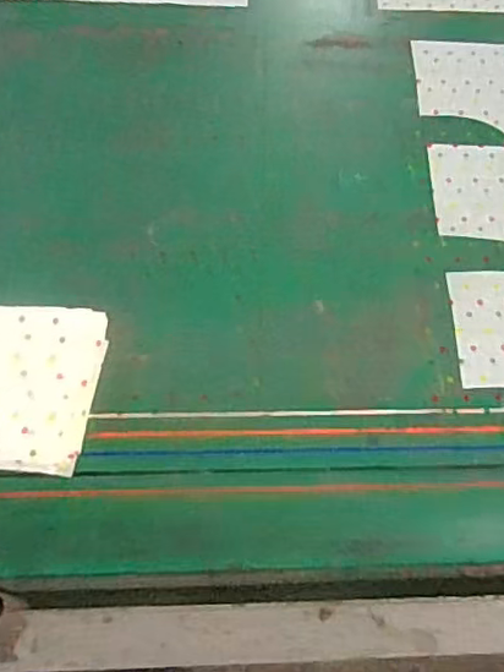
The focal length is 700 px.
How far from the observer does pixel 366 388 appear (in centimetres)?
65.0

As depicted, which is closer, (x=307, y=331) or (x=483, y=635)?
(x=483, y=635)

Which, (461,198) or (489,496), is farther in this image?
(461,198)

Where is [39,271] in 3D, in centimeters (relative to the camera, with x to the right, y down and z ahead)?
(-20.3, -6.5, 69.5)

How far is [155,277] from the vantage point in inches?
27.08

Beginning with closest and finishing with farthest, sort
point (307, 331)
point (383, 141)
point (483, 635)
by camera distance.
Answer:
point (483, 635)
point (307, 331)
point (383, 141)

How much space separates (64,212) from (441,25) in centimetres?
51.3

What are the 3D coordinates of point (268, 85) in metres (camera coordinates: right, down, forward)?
(0.018, -0.290, 0.787)

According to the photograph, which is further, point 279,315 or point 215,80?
point 215,80

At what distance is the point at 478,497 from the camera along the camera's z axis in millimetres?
622

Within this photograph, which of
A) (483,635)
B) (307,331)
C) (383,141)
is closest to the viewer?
(483,635)

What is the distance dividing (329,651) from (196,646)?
10.2 cm

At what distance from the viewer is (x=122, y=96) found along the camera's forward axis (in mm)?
793

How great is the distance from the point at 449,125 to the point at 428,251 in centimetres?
17.8

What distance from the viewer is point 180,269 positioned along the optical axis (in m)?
0.689

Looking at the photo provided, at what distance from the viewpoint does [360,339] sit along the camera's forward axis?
0.666 metres

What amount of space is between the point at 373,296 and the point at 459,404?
0.423ft

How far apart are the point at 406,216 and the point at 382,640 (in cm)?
38.7

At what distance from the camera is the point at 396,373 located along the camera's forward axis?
653 millimetres

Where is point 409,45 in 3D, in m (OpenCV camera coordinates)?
(0.192, -0.356, 0.815)

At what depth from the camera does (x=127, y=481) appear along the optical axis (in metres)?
0.612

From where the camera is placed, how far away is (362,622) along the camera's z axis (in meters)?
0.583

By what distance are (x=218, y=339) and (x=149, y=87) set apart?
0.331 m
